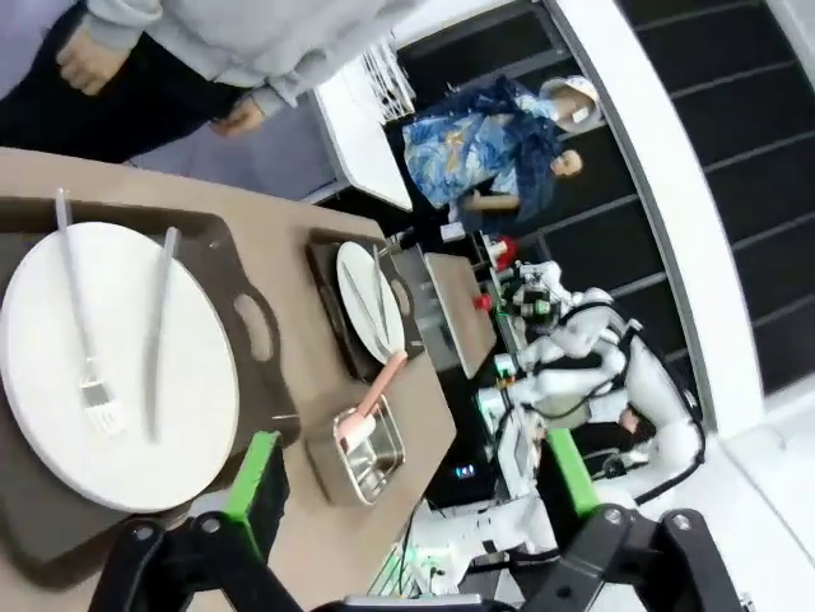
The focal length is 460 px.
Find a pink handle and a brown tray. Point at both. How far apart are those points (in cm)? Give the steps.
Pink handle: pixel (397, 360), depth ≈ 61.0 cm
Brown tray: pixel (57, 532), depth ≈ 23.8 cm
Difference across the image ≈ 25.9 cm
Depth difference = 61.0 − 23.8 = 37.2 cm
Total distance = √(difference across the image² + depth difference²) = √(25.9² + 37.2²) = 45.3 cm
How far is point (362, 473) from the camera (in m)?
0.67
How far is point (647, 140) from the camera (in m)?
3.71
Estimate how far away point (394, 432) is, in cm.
72.0
